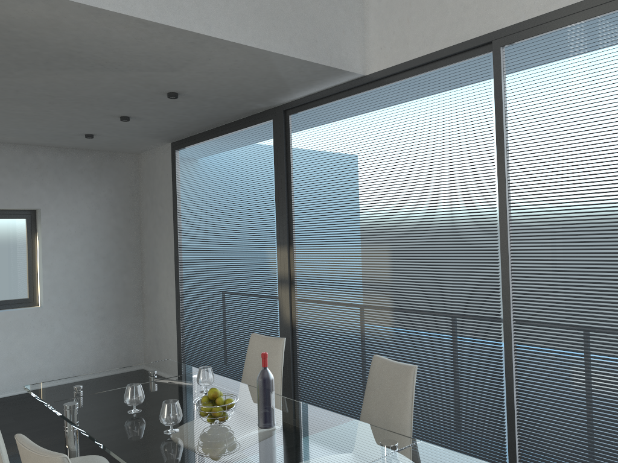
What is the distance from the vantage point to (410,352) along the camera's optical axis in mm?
3549

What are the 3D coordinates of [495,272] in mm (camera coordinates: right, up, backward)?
(1061, -235, -3041)

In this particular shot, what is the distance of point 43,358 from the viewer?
19.5ft

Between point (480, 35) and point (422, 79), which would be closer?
point (480, 35)

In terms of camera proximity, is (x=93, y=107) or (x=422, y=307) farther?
(x=93, y=107)

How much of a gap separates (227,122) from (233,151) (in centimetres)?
29

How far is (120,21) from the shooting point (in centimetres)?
272

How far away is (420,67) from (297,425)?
7.64 feet

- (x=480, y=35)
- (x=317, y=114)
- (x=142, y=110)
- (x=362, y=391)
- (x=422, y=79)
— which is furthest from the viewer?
(x=142, y=110)

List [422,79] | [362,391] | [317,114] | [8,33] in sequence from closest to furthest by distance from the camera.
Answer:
[8,33]
[422,79]
[362,391]
[317,114]

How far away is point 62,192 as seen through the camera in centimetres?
612

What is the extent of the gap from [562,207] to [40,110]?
4007 mm

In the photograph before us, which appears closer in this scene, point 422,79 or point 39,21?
point 39,21

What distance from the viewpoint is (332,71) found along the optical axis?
12.0ft

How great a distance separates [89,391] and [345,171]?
225cm

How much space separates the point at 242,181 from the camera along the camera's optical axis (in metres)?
4.99

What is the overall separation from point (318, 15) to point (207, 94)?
1.11m

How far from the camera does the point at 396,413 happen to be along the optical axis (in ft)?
8.03

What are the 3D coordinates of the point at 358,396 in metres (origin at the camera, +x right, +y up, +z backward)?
(0.36, -1.20, -3.87)

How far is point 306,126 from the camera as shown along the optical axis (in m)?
4.31

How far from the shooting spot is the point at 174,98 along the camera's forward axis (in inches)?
161

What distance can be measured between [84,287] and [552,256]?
5226 millimetres

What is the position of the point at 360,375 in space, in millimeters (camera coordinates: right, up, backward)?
(376, -1048, -3895)
